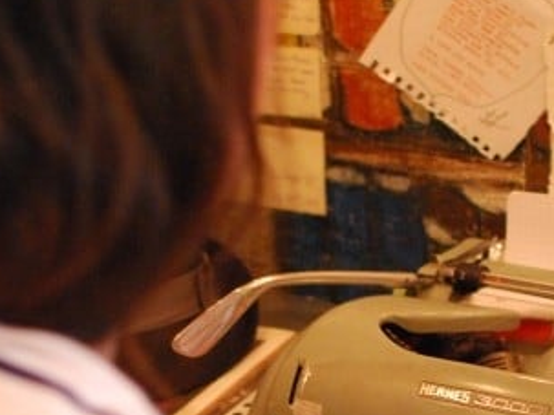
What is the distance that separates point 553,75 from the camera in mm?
1630

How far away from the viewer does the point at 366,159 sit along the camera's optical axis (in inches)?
70.1

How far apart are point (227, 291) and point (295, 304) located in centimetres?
20

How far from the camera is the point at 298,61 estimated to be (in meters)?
1.80

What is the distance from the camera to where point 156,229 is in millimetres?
703

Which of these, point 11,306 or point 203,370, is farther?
point 203,370

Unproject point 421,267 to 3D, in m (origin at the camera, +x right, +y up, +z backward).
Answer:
(0.15, -0.06, -1.68)

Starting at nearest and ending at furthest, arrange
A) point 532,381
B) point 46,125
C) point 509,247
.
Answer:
point 46,125 < point 532,381 < point 509,247

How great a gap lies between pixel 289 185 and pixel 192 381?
303 mm

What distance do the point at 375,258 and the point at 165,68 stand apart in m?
1.16

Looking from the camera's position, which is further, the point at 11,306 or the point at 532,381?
the point at 532,381

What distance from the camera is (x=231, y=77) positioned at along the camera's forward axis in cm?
70

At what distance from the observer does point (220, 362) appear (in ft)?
5.46

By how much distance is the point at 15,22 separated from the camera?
2.11 feet

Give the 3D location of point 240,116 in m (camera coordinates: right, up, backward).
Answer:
(-0.02, 0.04, -0.72)

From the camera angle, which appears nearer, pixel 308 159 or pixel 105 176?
pixel 105 176

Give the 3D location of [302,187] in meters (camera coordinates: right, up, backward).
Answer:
(0.03, 0.02, -1.84)

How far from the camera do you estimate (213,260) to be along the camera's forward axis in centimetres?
171

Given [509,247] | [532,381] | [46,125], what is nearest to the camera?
[46,125]

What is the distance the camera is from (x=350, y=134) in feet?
5.85

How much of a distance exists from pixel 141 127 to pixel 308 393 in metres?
0.73

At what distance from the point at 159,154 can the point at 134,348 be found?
2.76 feet

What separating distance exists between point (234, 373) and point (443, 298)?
0.23 metres
